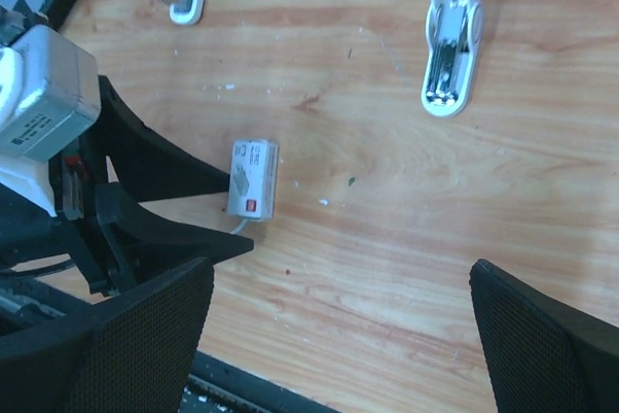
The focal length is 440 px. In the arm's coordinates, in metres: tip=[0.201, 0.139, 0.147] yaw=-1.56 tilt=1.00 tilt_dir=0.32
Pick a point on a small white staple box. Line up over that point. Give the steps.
Small white staple box: pixel (254, 153)
Spot straight below the gripper: (445, 253)
Offset right in the image ≈ -0.134 m
Offset up in the image ≈ 0.069 m
Image right, in the arm's axes = (cos(yaw), sin(yaw)) = (cos(-1.56), sin(-1.56)) = (0.011, -1.000)
Image up, in the arm's axes = (-sin(yaw), cos(yaw)) = (1.000, 0.011)
Move = offset right * image right + offset up * image up = -0.134 * (0.011, -1.000) + 0.069 * (1.000, 0.011) = (0.068, 0.135) m
New position = tip + move = (0.201, 0.139) + (0.068, 0.135) = (0.269, 0.274) m
Distance to move = sqrt(0.068^2 + 0.135^2) = 0.151 m
Lined up already (within 0.02 m)? 0.151 >= 0.02, so no
